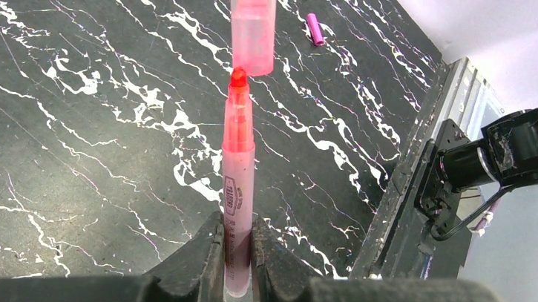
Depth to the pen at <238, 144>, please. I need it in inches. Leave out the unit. 4.0
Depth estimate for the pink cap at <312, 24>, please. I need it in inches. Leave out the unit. 16.8
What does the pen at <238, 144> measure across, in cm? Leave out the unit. 1.0
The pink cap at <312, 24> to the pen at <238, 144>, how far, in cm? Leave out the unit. 39.3
